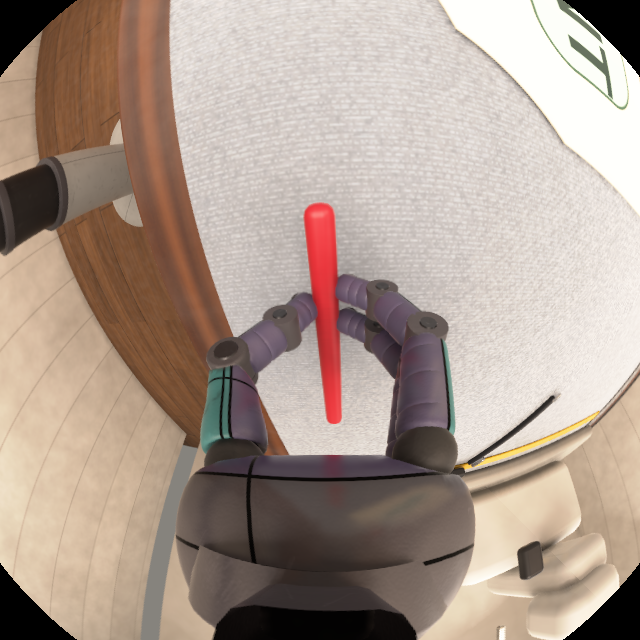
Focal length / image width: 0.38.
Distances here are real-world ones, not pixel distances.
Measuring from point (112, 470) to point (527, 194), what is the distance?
7.389ft

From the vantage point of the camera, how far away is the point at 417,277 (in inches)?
5.33

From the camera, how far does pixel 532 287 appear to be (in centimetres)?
13.1

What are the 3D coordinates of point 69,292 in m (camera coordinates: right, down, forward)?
(-1.595, -0.175, 0.941)

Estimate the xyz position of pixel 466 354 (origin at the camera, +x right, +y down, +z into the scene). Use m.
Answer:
(0.121, 0.029, 0.174)

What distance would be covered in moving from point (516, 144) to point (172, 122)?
0.193m

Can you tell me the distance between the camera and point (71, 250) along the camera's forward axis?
866 millimetres

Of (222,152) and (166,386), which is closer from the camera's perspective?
(222,152)

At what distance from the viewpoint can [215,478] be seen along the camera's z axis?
0.103 feet

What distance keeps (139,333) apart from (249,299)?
154.9 centimetres

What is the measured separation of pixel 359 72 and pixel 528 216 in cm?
12.7

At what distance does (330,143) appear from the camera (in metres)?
0.093

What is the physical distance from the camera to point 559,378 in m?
0.202

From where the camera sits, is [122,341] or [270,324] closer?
[270,324]

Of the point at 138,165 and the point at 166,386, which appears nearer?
the point at 138,165

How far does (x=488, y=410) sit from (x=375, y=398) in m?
0.162

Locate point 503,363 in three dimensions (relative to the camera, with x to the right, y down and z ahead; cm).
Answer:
(17.4, 4.1, 18.1)

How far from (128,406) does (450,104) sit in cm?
221.8

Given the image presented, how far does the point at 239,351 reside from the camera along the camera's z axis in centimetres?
6.6

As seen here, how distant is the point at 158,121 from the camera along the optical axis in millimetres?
83

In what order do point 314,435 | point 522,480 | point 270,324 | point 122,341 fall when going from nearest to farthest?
point 270,324 → point 314,435 → point 522,480 → point 122,341

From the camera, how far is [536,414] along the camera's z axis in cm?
24.1

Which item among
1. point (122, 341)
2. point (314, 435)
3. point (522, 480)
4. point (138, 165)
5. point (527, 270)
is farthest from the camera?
point (122, 341)
